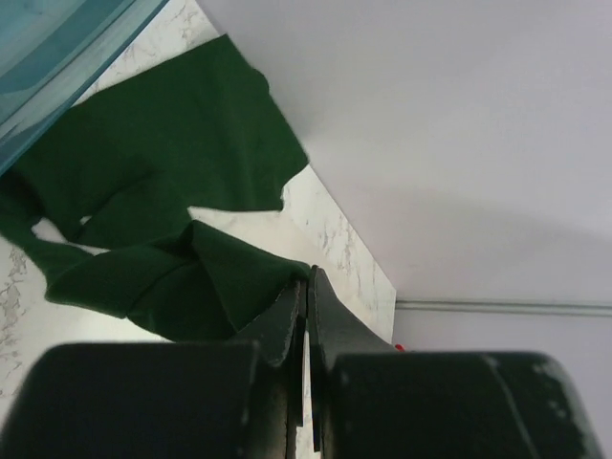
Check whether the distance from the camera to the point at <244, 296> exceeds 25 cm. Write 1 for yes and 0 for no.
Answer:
0
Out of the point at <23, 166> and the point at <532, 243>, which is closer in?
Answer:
the point at <23, 166>
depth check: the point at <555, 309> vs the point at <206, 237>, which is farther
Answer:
the point at <555, 309>
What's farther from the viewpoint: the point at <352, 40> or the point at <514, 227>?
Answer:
the point at <514, 227>
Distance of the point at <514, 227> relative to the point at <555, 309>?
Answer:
37.4 cm
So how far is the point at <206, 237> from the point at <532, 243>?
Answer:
69.5 cm
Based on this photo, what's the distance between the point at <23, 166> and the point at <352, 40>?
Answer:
33.1 cm
